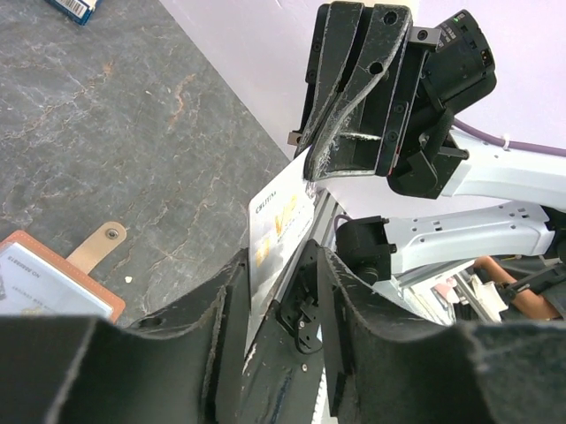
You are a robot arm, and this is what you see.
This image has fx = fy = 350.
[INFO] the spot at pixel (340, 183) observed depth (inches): 30.9
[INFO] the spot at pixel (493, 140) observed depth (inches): 14.2
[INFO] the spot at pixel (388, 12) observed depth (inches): 7.8
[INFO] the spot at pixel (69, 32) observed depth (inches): 16.9
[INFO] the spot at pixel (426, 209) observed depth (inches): 30.0
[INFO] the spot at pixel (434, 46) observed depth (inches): 8.4
